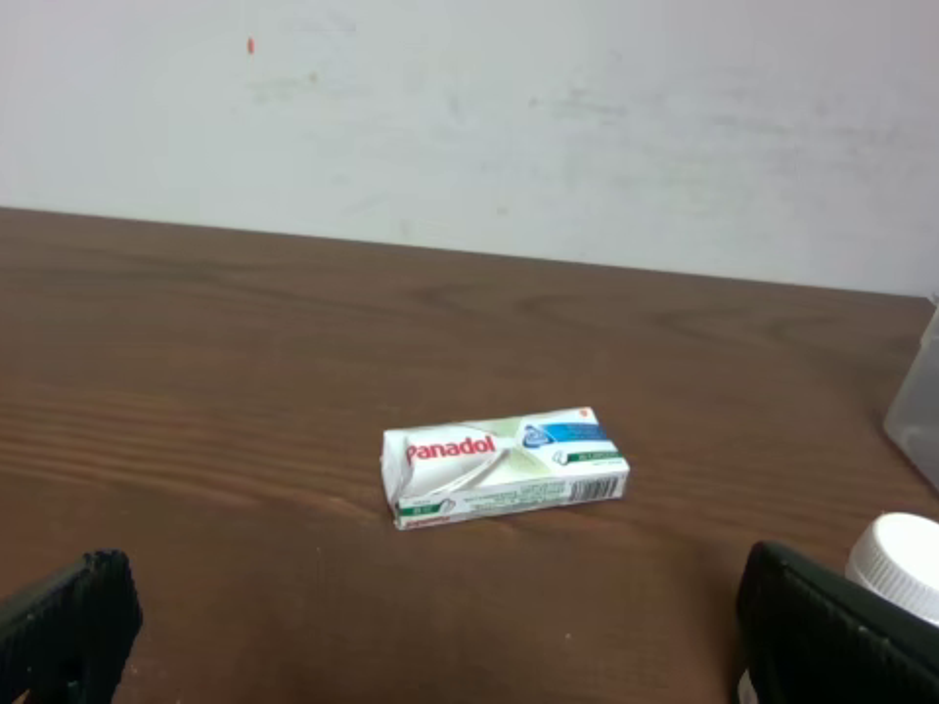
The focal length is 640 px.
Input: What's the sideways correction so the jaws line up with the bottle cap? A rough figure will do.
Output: Estimate: 14 centimetres right.
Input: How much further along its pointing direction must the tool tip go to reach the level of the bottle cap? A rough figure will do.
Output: Close to 6 centimetres.
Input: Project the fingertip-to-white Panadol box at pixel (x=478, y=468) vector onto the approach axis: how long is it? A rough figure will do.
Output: About 19 centimetres along the axis.
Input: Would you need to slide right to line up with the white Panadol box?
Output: Yes
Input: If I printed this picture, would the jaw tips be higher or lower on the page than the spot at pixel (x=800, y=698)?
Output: In the picture, the jaw tips appear higher than the spot at pixel (x=800, y=698).
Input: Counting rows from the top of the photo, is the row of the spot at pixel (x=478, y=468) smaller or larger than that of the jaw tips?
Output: The row number is smaller for the spot at pixel (x=478, y=468).
